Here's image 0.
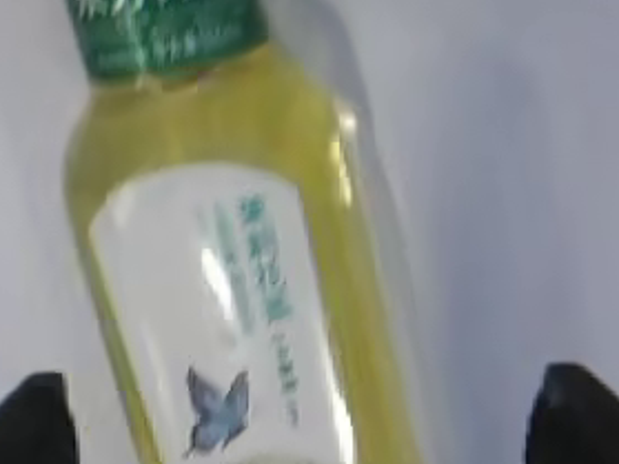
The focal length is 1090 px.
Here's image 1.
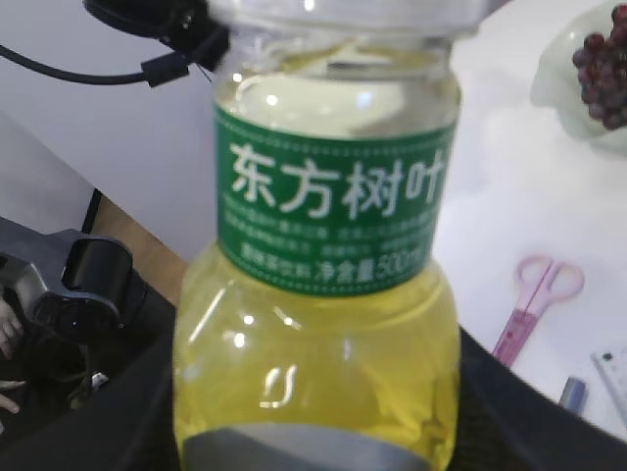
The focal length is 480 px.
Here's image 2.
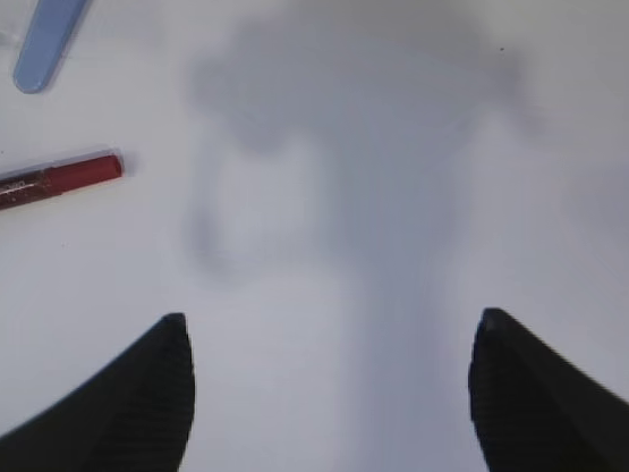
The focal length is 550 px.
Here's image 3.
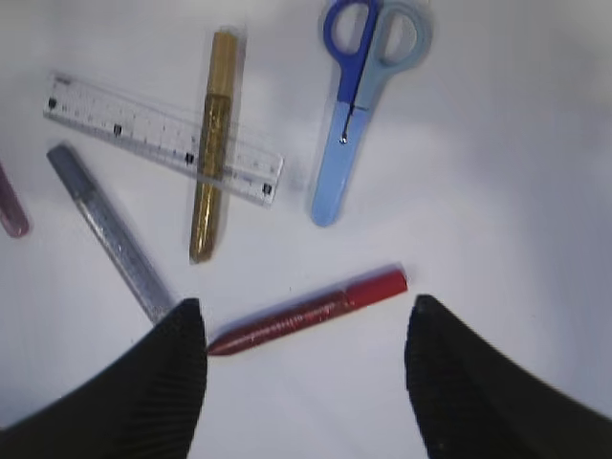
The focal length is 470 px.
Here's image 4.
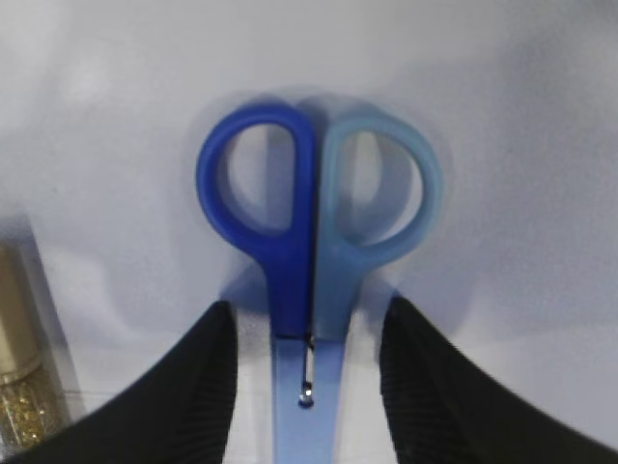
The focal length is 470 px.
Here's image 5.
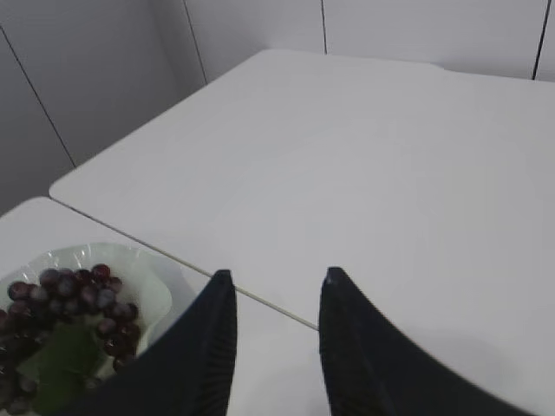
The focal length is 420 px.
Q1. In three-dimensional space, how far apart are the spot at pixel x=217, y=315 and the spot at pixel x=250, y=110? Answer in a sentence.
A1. The distance from the spot at pixel x=217, y=315 to the spot at pixel x=250, y=110 is 72.9 cm.

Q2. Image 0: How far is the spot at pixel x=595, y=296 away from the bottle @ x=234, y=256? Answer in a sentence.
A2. distance from the spot at pixel x=595, y=296 to the bottle @ x=234, y=256 is roughly 11.2 cm

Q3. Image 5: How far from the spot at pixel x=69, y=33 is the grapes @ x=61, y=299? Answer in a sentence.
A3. Between the grapes @ x=61, y=299 and the spot at pixel x=69, y=33, the distance is 78.8 cm.

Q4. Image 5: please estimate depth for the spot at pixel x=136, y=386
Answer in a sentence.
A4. Looking through the camera, the spot at pixel x=136, y=386 is about 6.7 cm away.

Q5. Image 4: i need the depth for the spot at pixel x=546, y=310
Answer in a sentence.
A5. The spot at pixel x=546, y=310 has a depth from the camera of 11.5 cm.

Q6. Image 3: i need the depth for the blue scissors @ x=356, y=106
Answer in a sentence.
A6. In camera coordinates, the blue scissors @ x=356, y=106 has a depth of 24.9 cm.

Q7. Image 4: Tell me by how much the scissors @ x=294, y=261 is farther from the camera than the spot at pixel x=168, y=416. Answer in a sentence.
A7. Taking the spot at pixel x=168, y=416 as the reference, the scissors @ x=294, y=261 is farther away by 3.7 cm.

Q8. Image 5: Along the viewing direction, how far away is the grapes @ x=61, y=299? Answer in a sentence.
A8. The range from the camera to the grapes @ x=61, y=299 is 42.5 cm.

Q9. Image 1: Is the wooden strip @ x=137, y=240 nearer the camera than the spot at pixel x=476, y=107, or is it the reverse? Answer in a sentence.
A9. Comparing how far the wooden strip @ x=137, y=240 and the spot at pixel x=476, y=107 are from the camera, the nearer is the spot at pixel x=476, y=107.

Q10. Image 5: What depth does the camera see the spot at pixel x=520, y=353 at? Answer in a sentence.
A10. The distance from the camera to the spot at pixel x=520, y=353 is 35.3 cm.

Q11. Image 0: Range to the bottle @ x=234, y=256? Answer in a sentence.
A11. The depth of the bottle @ x=234, y=256 is 21.8 cm.

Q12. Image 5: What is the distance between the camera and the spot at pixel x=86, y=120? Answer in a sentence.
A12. Measured from the camera, the spot at pixel x=86, y=120 is 108.5 cm away.

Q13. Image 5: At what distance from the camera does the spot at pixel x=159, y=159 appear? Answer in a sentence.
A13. Along the camera's viewing axis, the spot at pixel x=159, y=159 is 70.9 cm out.

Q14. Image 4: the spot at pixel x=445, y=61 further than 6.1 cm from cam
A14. Yes.

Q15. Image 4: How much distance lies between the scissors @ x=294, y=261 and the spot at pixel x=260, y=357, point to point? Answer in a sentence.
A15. The vector from the scissors @ x=294, y=261 to the spot at pixel x=260, y=357 has a length of 3.2 cm.

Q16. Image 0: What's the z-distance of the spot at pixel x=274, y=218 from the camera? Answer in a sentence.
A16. The distance between the lens and the spot at pixel x=274, y=218 is 21.6 cm.

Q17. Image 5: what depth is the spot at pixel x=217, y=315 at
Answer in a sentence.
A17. The z-distance from the camera to the spot at pixel x=217, y=315 is 9.0 cm.

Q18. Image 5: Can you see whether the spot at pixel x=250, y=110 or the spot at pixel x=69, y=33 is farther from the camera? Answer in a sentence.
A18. Looking at the spot at pixel x=250, y=110 and the spot at pixel x=69, y=33, the one further back is the spot at pixel x=69, y=33.

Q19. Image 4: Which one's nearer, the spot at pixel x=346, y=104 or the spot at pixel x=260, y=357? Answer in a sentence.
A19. Of the spot at pixel x=346, y=104 and the spot at pixel x=260, y=357, nearest the camera position is the spot at pixel x=346, y=104.

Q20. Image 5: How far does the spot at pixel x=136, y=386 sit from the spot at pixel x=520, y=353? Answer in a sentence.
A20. Measured point to point, the spot at pixel x=520, y=353 and the spot at pixel x=136, y=386 are 37.6 cm apart.

